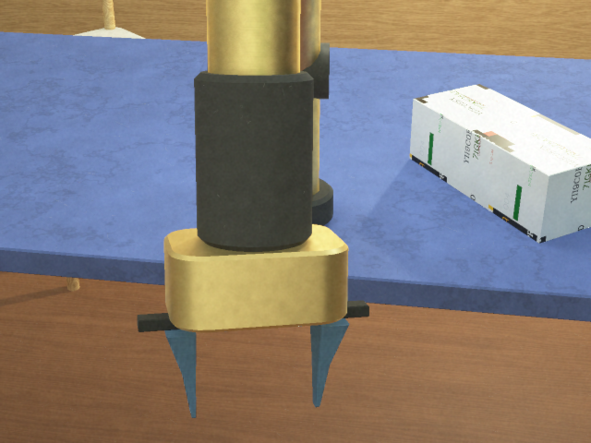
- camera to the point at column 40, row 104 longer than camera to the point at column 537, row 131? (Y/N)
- Y
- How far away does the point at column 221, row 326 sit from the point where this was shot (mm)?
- The picture puts the point at column 221, row 326 at a depth of 418 mm.
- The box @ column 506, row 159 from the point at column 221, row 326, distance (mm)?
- The distance from the box @ column 506, row 159 to the point at column 221, row 326 is 610 mm.
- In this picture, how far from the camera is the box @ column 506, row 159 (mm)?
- From where the picture was taken, the box @ column 506, row 159 is about 961 mm away.
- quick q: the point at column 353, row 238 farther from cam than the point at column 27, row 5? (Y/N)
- N
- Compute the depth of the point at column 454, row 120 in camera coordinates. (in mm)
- In camera coordinates, the point at column 454, row 120 has a depth of 1029 mm.
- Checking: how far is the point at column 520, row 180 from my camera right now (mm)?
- The point at column 520, row 180 is at a depth of 949 mm.
